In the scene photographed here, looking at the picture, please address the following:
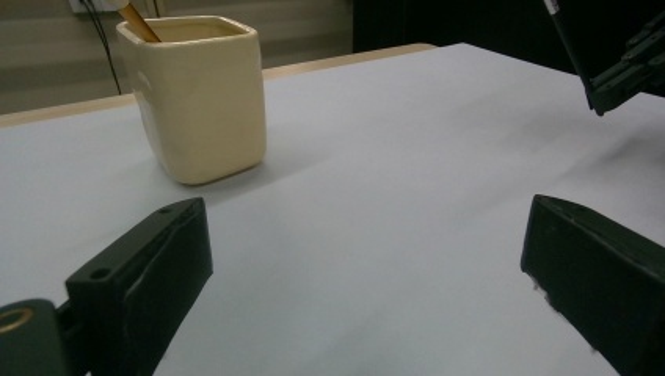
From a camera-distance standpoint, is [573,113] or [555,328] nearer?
[555,328]

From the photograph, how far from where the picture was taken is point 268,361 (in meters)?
0.17

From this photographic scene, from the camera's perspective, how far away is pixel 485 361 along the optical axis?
0.17m

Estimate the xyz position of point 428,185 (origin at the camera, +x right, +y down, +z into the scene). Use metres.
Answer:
(0.081, -0.002, 0.290)

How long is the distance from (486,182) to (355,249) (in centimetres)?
14.7

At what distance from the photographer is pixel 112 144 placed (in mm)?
320

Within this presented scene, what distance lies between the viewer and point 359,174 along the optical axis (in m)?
0.30

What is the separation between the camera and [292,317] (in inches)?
7.32

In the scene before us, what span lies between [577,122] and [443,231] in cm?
29.0

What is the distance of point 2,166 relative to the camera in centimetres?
28.4

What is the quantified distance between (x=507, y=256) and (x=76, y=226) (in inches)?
11.66

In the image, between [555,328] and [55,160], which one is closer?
[555,328]

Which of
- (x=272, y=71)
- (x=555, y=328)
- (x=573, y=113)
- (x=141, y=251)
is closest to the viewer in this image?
(x=141, y=251)

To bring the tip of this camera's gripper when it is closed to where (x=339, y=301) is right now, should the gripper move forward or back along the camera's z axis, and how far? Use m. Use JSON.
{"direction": "forward", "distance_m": 0.082}

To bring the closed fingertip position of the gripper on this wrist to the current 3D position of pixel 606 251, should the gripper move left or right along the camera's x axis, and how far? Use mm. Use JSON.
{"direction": "right", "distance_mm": 40}

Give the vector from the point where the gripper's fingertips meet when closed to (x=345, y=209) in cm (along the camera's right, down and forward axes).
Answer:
(0.0, 0.9, 14.7)

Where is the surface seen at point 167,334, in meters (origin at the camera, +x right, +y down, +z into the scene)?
(-0.034, 0.030, 0.070)

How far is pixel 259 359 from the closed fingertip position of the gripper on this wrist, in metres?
0.10

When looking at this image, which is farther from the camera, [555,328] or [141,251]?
[555,328]

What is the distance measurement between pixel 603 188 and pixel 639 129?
16.8 cm

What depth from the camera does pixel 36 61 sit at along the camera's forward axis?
1.09m

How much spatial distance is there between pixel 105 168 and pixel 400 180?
25.3cm

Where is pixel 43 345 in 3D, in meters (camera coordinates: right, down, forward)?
(-0.040, 0.022, 0.046)

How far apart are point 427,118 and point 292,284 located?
0.27m

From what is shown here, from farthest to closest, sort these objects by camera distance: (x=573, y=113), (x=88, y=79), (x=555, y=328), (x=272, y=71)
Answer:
(x=88, y=79) > (x=272, y=71) > (x=573, y=113) > (x=555, y=328)

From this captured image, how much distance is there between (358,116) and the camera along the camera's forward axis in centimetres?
39.2

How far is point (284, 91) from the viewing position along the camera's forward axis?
1.450 ft
